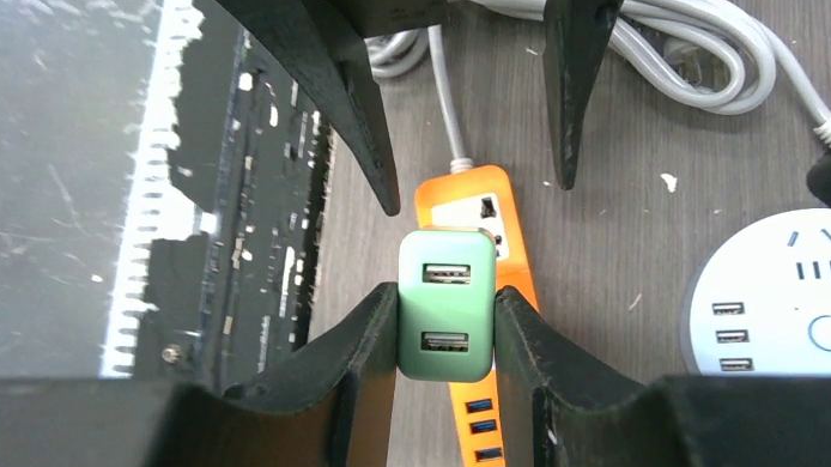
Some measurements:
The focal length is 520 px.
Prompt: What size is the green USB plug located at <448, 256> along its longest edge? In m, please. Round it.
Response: about 0.04 meters

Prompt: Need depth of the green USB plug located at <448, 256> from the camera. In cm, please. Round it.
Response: about 13 centimeters

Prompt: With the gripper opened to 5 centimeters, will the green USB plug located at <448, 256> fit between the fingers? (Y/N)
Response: Y

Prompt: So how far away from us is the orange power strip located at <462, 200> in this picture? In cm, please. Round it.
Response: about 26 centimeters

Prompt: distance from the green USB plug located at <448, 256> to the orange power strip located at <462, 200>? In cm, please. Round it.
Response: about 12 centimeters

